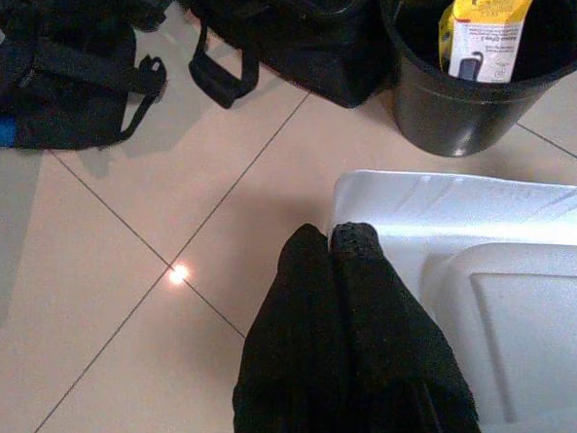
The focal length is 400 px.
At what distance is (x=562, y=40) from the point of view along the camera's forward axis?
19.79 inches

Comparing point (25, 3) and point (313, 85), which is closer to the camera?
point (25, 3)

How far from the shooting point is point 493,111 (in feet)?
1.512

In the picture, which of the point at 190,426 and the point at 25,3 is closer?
the point at 25,3

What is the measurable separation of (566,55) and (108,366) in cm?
81.5

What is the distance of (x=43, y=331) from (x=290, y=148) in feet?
1.785

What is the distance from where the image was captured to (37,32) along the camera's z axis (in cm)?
49.1

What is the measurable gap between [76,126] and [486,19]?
0.634 metres

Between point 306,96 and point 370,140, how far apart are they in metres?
0.140

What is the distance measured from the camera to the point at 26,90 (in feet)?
1.698

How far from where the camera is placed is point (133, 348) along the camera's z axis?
25.84 inches

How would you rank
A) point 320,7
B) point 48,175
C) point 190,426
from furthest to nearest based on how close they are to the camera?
point 48,175, point 190,426, point 320,7

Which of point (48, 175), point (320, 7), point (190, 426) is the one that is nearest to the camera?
point (320, 7)

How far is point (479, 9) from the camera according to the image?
20.96 inches

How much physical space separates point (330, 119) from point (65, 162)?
0.513 meters

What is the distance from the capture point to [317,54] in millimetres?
589

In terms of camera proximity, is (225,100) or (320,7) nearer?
(320,7)

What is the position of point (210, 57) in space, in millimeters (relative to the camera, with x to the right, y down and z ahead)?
(-146, -297, 736)

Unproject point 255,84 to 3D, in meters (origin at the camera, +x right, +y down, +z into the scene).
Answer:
(-0.059, -0.235, 0.699)

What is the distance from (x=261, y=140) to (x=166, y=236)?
0.768 ft

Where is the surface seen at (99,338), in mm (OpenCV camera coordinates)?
(-320, 206, 674)

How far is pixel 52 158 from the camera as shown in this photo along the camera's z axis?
77.2 cm

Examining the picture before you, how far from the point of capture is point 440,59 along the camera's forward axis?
0.595 m
